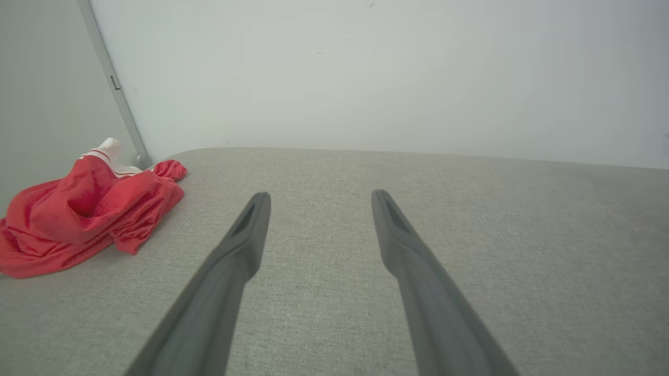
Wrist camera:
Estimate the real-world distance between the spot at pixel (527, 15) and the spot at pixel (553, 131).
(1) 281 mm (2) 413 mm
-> 1
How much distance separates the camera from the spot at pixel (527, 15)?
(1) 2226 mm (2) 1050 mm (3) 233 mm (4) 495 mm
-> 4
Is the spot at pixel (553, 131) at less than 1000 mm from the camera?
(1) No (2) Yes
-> 2
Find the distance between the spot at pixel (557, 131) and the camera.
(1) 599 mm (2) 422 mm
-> 1
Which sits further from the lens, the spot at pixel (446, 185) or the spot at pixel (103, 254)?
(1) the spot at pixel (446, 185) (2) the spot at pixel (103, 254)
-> 1
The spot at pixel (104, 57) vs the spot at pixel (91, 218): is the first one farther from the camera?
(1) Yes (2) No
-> 1
